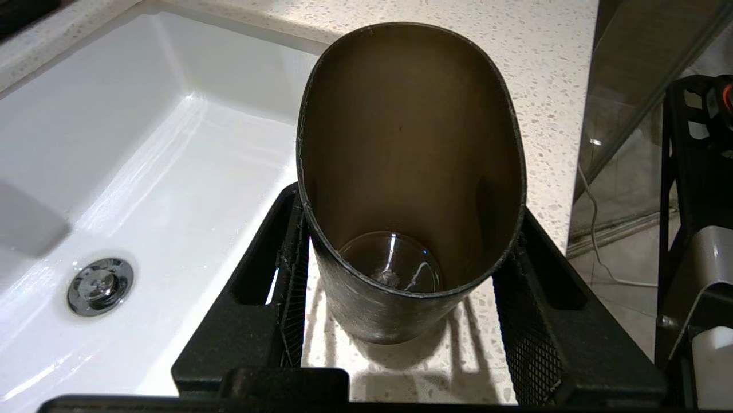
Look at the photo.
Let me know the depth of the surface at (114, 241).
Estimated at 37.9 cm.

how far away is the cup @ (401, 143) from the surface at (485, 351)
Somewhere around 11.7 cm.

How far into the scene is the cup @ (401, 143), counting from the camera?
The camera is 11.3 cm from the cup @ (401, 143).

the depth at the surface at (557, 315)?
The surface at (557, 315) sits about 6.1 cm away.

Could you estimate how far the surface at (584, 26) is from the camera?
The surface at (584, 26) sits about 34.3 cm away.

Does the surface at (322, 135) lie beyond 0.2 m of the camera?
no

